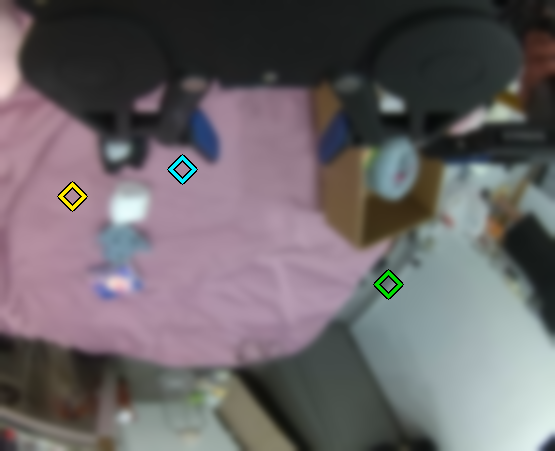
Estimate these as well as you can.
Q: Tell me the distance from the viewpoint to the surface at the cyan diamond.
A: The surface at the cyan diamond sits about 276 mm away.
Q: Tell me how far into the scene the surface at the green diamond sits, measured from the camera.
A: I'd say 1426 mm.
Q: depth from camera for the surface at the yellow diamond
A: The surface at the yellow diamond sits about 240 mm away.
